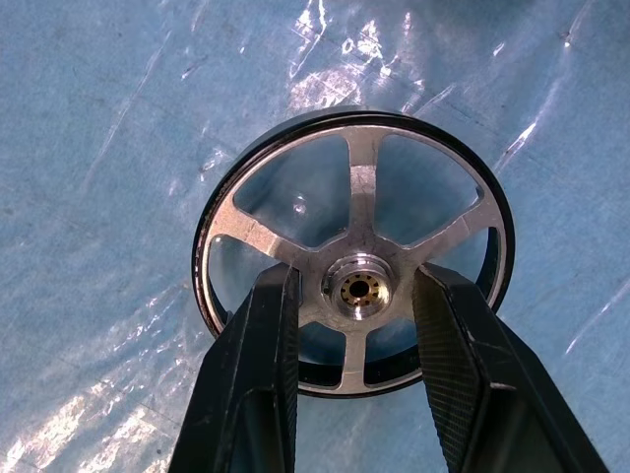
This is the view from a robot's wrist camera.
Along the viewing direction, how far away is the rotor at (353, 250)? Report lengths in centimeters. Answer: Around 9.3 cm.
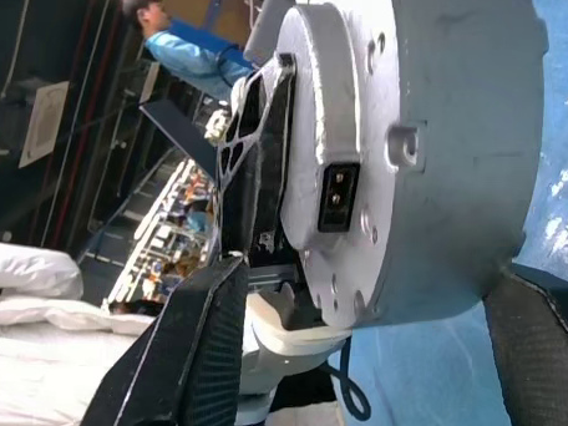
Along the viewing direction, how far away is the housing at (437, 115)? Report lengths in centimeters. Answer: Around 7.4 cm.
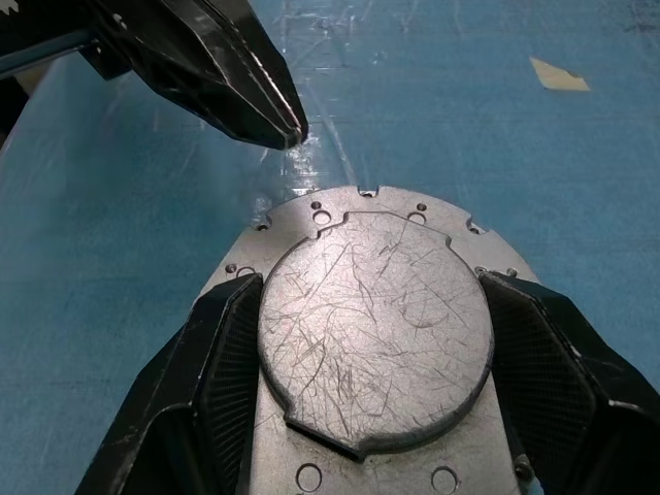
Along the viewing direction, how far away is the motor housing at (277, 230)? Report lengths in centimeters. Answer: Around 11.0 cm.
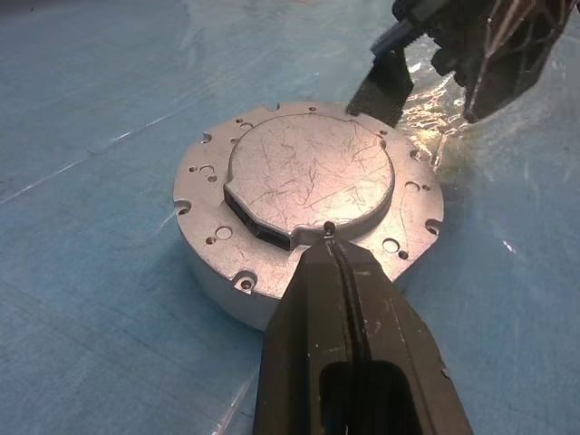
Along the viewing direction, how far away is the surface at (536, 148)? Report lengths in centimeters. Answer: Around 23.7 cm.
